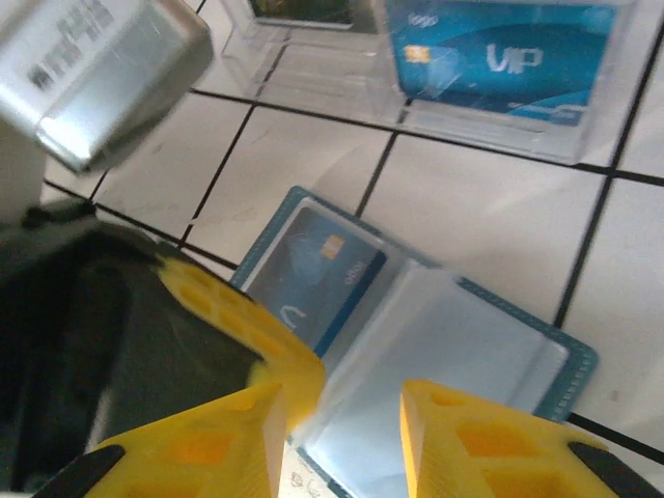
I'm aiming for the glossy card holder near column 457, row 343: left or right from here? Right.
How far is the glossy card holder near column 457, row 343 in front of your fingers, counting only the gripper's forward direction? 2.4 inches.
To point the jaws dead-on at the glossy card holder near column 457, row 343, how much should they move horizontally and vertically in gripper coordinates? 1.9 inches to the right / 1.3 inches down.
